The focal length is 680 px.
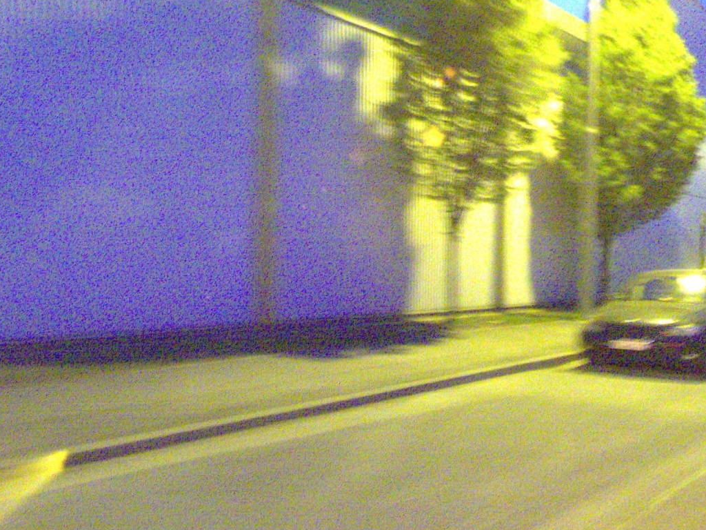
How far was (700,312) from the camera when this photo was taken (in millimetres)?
10391

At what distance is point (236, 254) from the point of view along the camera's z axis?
11.6m

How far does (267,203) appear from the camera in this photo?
11921 mm

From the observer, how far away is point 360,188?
46.2 feet

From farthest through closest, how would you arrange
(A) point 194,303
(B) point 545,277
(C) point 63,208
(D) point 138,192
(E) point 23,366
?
1. (B) point 545,277
2. (A) point 194,303
3. (D) point 138,192
4. (C) point 63,208
5. (E) point 23,366

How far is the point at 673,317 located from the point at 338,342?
15.4ft

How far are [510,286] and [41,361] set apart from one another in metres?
13.2

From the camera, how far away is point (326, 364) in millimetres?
9003

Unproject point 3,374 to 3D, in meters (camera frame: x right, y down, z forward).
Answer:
(-3.87, 1.17, 7.10)

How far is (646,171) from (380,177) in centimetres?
767

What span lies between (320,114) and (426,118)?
2.02 metres

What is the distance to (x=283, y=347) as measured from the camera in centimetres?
1022

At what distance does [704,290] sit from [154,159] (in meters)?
9.70

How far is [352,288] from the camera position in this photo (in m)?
13.9

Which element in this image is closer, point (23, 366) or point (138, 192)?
point (23, 366)

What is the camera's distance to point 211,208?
11132 mm

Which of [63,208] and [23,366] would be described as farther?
[63,208]

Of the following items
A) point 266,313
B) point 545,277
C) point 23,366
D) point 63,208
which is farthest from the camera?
point 545,277

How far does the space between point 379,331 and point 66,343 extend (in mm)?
5785

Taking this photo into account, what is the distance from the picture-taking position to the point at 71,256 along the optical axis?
30.1 ft

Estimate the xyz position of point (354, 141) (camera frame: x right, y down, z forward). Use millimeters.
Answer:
(-16, -2383, 13865)

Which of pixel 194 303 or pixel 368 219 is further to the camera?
pixel 368 219

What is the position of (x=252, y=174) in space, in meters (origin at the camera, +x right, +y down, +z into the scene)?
(-1.76, -1.52, 11.79)
